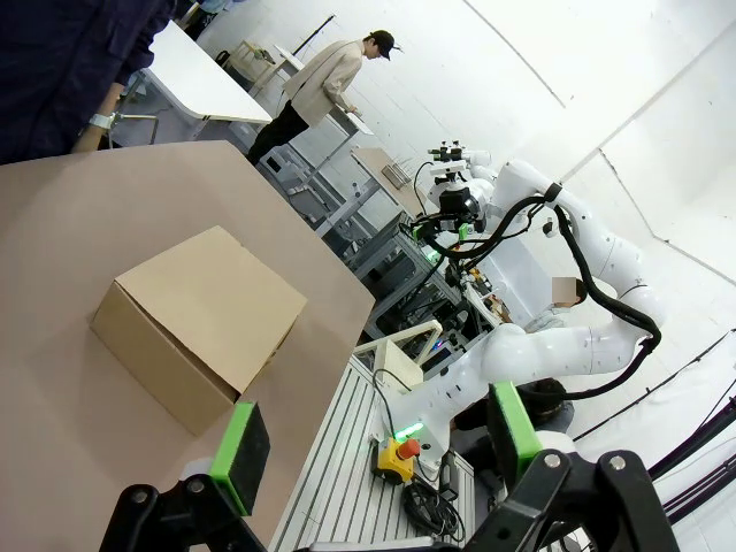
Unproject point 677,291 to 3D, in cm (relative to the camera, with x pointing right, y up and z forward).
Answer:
(263.8, -7.6, 286.1)

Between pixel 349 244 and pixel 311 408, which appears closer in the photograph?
pixel 311 408

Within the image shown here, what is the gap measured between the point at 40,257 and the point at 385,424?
0.839 metres

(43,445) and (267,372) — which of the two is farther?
(267,372)

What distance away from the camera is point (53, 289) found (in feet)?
1.253

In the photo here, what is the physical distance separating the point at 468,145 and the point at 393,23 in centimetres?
145.1

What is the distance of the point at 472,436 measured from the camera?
255.1 centimetres

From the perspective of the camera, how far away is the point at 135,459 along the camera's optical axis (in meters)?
0.349

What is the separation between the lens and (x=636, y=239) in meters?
3.807

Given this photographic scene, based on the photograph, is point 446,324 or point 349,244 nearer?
point 446,324

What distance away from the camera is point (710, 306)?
7.949ft

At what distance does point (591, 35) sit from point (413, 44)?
182.0 centimetres

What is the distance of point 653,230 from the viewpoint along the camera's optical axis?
3.703m

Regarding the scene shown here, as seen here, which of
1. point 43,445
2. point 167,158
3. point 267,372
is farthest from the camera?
point 167,158

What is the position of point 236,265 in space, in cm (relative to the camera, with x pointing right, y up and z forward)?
(-18.2, 2.4, 55.7)

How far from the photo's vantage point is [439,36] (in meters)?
3.547

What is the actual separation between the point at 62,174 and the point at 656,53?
4758 mm

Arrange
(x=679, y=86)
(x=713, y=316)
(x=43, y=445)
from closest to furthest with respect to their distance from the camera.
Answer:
(x=43, y=445)
(x=713, y=316)
(x=679, y=86)

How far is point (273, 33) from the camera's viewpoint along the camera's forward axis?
3.815 m

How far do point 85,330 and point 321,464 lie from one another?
0.519m

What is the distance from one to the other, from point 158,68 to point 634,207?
4.348 metres

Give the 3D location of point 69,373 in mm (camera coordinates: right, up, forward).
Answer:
(-307, -93, 345)

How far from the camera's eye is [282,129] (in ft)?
9.215
